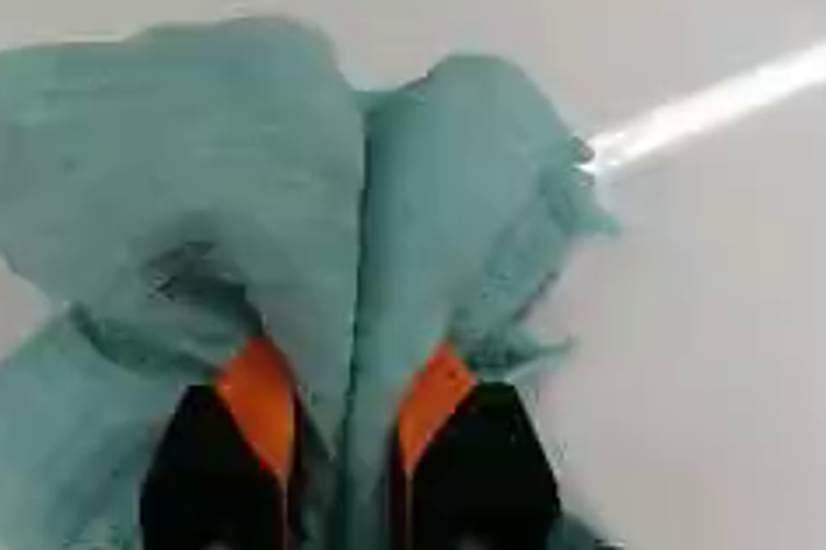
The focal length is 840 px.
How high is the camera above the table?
212 mm
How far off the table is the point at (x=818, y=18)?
0 mm
